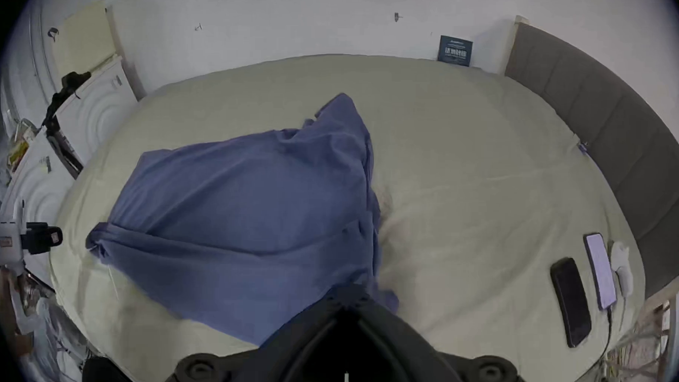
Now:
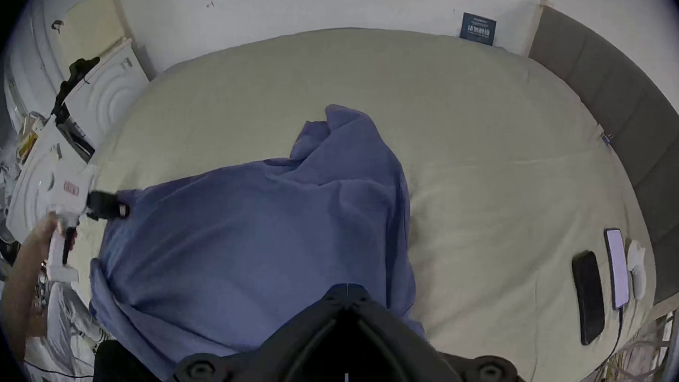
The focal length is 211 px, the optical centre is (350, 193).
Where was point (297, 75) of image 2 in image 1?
[280, 102]
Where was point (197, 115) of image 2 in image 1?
[185, 139]
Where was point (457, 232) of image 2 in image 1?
[433, 248]
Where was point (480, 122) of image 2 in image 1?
[454, 142]
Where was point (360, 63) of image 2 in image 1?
[340, 89]
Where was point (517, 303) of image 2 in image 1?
[498, 311]
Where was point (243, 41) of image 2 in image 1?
[229, 65]
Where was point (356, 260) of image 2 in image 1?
[335, 277]
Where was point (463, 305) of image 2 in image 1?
[442, 316]
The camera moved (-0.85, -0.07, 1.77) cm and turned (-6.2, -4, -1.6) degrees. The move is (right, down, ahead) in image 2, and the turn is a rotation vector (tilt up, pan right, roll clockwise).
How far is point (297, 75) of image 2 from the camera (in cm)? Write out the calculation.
In image 1: (280, 102)
Lens distortion: too large to triangulate
Depth by eye: about 47.0 cm
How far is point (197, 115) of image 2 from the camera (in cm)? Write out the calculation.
In image 1: (185, 139)
Lens distortion: too large to triangulate
Depth by eye: about 41.8 cm
